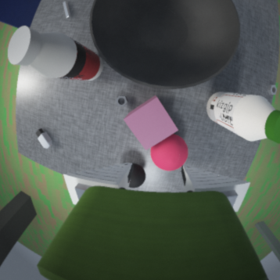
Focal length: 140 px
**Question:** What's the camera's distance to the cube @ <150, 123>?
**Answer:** Its depth is about 17.9 cm.

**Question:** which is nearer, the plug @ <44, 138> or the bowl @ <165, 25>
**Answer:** The bowl.

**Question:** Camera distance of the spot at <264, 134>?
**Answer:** I'd say 10.3 cm.

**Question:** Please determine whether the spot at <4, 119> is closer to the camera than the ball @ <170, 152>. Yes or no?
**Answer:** no

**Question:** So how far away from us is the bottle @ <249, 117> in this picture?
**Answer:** Close to 11.2 cm.

